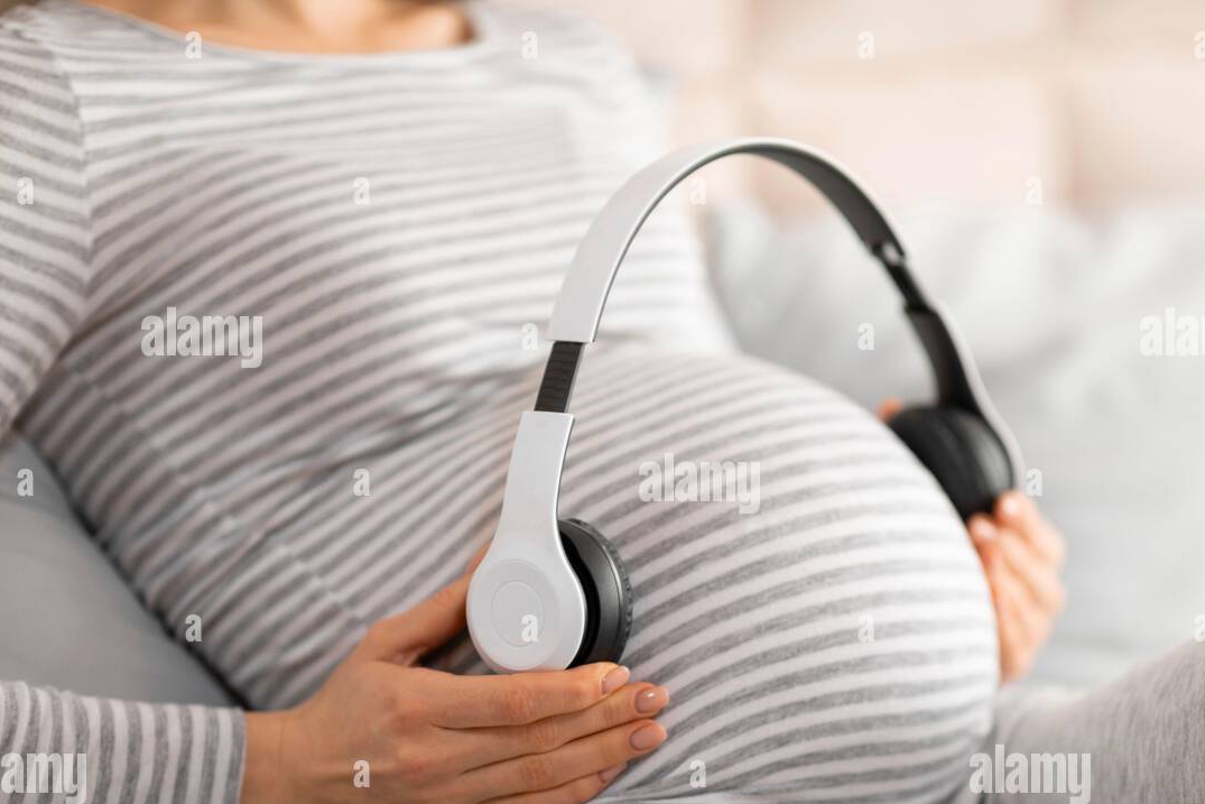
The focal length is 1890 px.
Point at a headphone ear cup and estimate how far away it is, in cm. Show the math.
Position in the image: (599, 591)
Edge pixels: (584, 523), (612, 661)
Size in the image = √((612 - 584)² + (661 - 523)²) = 141 px
Real size ≈ 4.1 cm
Distance = focal length × real size / size in the image = 1890 × 4.1 / 141 = 55.0 cm
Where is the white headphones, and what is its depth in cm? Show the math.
Position in the image: (572, 558)
Edge pixels: (466, 594), (908, 270)
Size in the image = √((908 - 466)² + (594 - 270)²) = 548 px
Real size ≈ 16.0 cm
Distance = focal length × real size / size in the image = 1890 × 16.0 / 548 = 55.2 cm
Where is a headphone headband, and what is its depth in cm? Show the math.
Position in the image: (678, 168)
Edge pixels: (573, 256), (905, 265)
Size in the image = √((905 - 573)² + (265 - 256)²) = 332 px
Real size ≈ 9.9 cm
Distance = focal length × real size / size in the image = 1890 × 9.9 / 332 = 56.4 cm
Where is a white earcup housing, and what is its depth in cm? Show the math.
Position in the image: (528, 562)
Edge pixels: (519, 670), (539, 413)
Size in the image = √((539 - 519)² + (670 - 413)²) = 258 px
Real size ≈ 7.4 cm
Distance = focal length × real size / size in the image = 1890 × 7.4 / 258 = 54.2 cm
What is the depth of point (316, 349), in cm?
64.9
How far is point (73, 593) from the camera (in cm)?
63.8
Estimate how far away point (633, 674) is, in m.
0.578
